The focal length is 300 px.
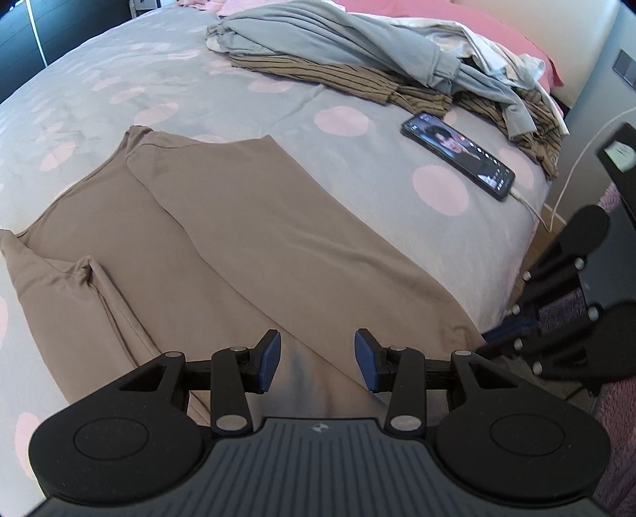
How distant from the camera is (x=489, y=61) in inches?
12.97

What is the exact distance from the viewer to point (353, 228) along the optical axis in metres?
0.251

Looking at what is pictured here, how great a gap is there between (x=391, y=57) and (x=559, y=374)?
1.454 feet

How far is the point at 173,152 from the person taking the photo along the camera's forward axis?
11.12 inches

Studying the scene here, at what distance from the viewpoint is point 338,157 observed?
0.308 metres

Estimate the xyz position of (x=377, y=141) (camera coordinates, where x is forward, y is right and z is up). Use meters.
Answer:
(0.328, 0.069, 0.147)

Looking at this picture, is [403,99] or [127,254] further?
[403,99]

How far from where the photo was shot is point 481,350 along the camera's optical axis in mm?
198

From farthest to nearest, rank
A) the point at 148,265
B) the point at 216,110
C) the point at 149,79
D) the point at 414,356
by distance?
the point at 149,79
the point at 216,110
the point at 148,265
the point at 414,356

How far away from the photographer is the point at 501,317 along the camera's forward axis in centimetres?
24.8

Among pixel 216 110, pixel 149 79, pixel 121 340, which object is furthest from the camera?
pixel 149 79

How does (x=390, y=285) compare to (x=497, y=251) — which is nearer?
(x=390, y=285)

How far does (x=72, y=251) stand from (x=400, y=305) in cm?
31.9

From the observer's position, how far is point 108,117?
355 millimetres

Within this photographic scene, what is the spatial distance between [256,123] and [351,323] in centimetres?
27.2

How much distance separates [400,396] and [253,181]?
0.816ft

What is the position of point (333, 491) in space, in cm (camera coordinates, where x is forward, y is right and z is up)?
(4.1, 0.2, -4.0)

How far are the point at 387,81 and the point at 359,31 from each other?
0.099 metres

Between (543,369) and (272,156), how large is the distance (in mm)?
294

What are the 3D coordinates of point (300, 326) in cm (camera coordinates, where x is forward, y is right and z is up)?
(20.8, -1.3, -4.4)

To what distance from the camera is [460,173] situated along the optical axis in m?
0.316

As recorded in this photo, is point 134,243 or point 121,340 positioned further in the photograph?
point 134,243

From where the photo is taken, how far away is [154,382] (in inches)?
3.05
